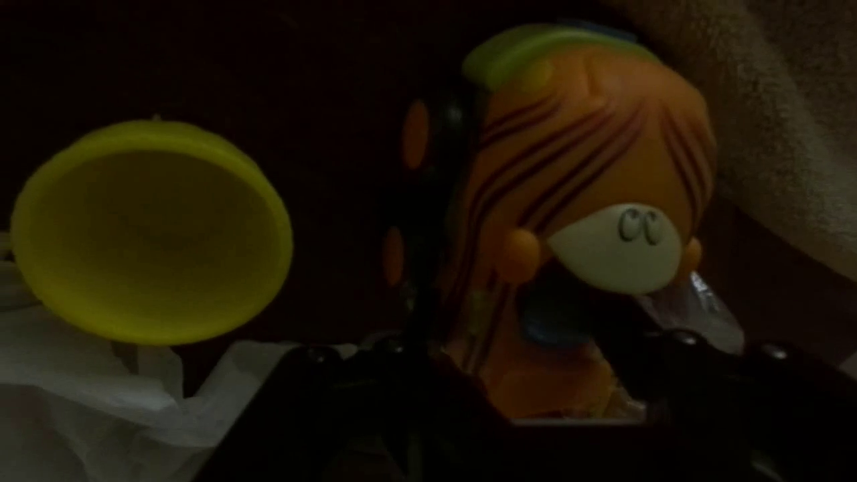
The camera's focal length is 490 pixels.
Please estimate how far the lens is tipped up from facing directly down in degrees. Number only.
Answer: 38
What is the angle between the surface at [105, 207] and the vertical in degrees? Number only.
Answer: 31
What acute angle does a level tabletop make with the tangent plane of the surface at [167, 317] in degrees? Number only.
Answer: 46
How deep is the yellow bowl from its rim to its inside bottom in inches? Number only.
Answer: 1.0
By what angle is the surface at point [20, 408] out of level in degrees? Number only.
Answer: 14
